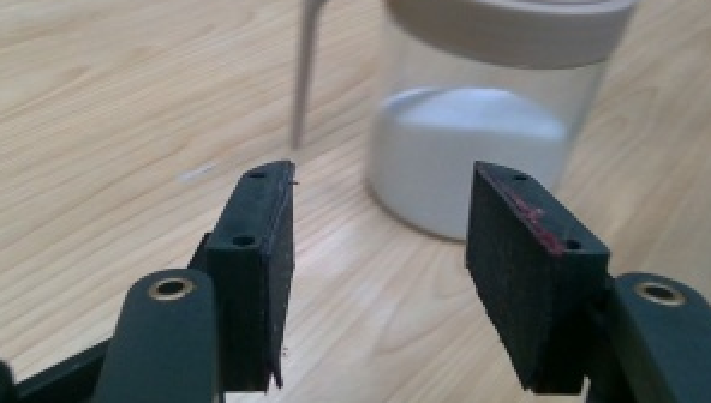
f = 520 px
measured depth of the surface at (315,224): 20.2 cm
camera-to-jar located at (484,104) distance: 16.4 cm
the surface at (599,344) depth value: 7.2 cm
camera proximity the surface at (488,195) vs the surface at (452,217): the surface at (488,195)
